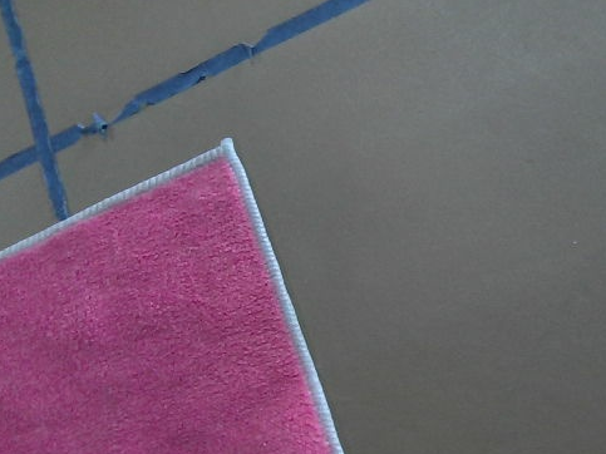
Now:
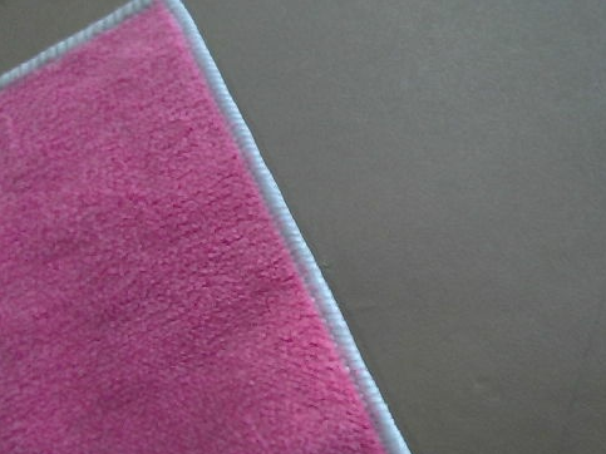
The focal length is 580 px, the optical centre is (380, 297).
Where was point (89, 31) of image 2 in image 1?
[172, 173]
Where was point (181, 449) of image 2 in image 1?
out of view
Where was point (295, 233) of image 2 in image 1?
[302, 345]
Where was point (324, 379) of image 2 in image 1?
[311, 448]
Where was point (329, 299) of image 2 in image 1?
[320, 393]
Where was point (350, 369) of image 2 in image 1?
[329, 443]
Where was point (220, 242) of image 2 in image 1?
[252, 344]
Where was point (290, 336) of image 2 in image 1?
[292, 417]
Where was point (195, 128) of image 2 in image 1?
[241, 259]
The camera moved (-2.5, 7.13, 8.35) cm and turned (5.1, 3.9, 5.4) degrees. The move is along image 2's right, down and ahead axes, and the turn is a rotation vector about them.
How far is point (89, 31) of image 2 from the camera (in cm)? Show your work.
In image 1: (172, 173)
Lens distortion: small
Corrected for the turn = (172, 173) rotated by (-5.1, -3.9, -5.4) degrees = (121, 246)
Shift in y = 246 − 31 = 215 px
Pixels from centre = 246 − 297 = -51 px
Depth = (focal length × move down − pixels from centre × move ahead) ÷ shift = (580 × 7.13 − (-51) × 8.35) ÷ 215 = (4135.4 − (-425.85)) ÷ 215 = 4561.25 ÷ 215 = 21.2 cm
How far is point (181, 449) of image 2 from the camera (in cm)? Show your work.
In image 1: out of view, so can't triangulate
Depth by eye ≈ 17.7 cm
